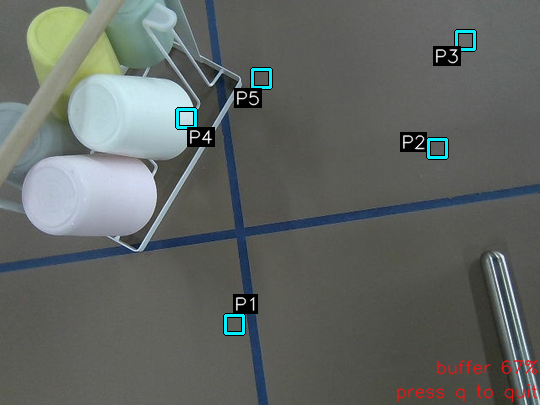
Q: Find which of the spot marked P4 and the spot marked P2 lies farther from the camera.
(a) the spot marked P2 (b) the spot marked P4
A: a
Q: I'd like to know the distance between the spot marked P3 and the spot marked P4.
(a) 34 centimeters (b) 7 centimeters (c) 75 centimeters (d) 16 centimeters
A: a
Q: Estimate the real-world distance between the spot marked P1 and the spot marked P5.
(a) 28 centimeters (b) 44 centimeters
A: a
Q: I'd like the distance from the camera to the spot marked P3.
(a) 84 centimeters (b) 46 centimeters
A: b
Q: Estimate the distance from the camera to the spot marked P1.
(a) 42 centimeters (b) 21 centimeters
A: a
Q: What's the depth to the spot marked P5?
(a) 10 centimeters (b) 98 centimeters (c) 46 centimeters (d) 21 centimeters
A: c
